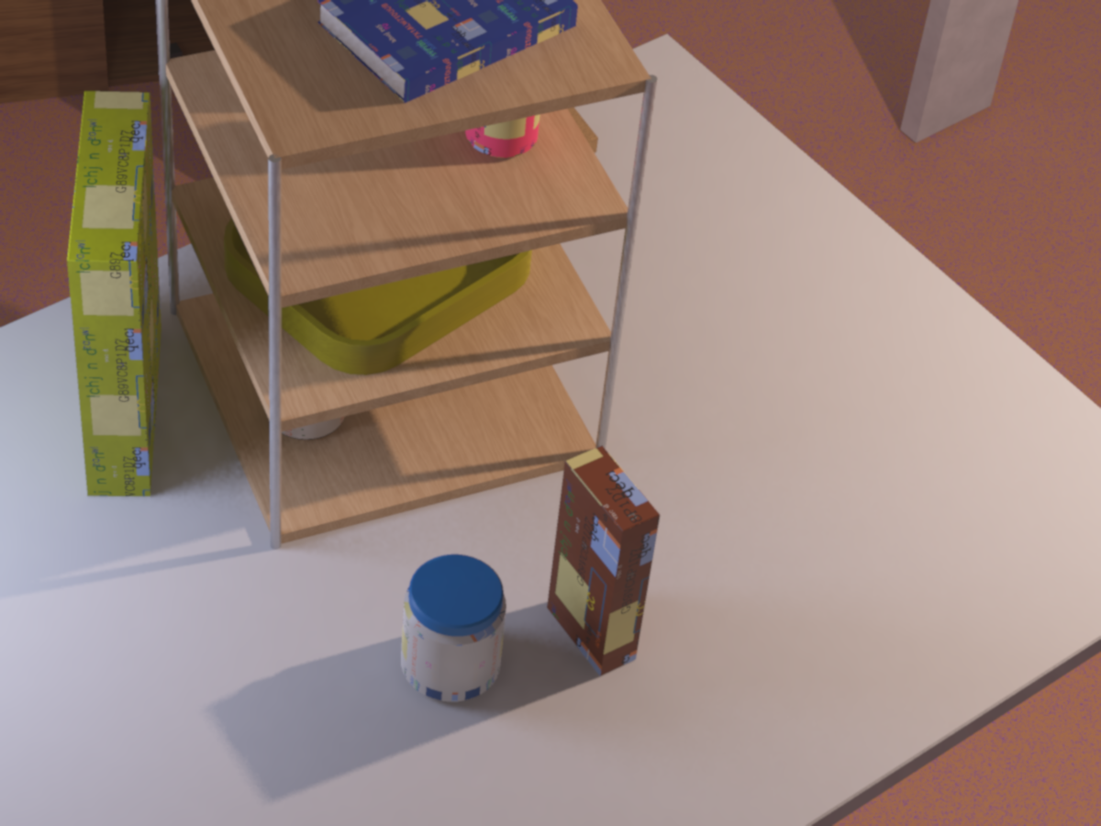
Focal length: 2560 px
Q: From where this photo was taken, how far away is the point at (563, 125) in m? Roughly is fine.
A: 2.2 meters.
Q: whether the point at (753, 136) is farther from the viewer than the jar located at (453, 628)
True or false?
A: True.
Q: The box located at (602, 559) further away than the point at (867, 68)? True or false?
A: False.
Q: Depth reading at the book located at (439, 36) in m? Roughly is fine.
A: 2.0 meters.
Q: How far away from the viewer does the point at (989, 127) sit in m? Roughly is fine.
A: 4.2 meters.
